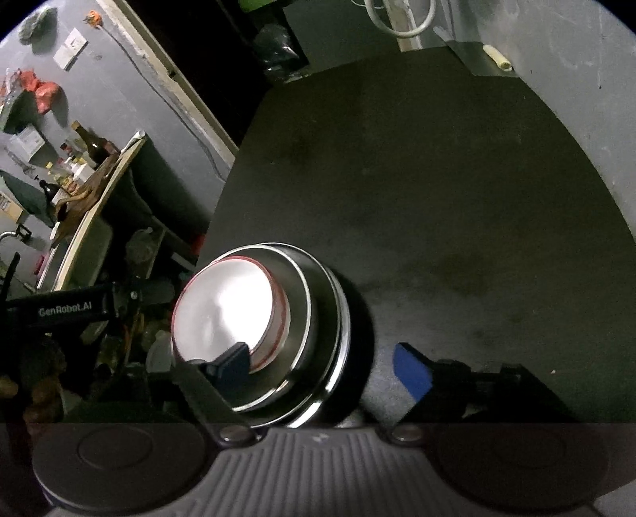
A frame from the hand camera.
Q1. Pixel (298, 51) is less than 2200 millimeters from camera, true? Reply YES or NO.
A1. YES

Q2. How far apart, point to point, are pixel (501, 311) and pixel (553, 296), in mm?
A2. 48

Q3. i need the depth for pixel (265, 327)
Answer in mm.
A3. 175

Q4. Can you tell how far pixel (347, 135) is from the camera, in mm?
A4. 358

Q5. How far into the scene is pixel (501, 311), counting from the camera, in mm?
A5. 187

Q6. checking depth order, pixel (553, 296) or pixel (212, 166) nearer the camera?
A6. pixel (553, 296)

